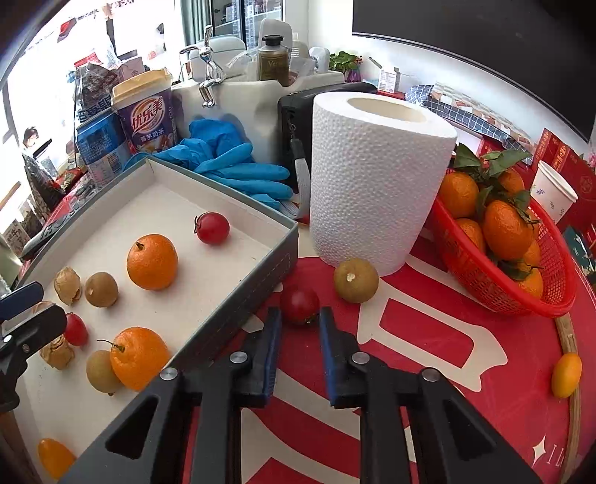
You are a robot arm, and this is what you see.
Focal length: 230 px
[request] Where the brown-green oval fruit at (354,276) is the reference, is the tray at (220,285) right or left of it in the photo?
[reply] Left
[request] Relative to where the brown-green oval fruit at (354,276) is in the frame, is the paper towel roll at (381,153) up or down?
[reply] Up
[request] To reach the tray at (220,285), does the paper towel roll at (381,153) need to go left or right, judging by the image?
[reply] Left
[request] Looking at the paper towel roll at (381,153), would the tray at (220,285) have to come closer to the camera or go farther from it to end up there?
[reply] Closer
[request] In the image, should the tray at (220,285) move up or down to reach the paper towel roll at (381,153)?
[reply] Up
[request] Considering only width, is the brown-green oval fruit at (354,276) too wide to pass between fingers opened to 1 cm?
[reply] Yes
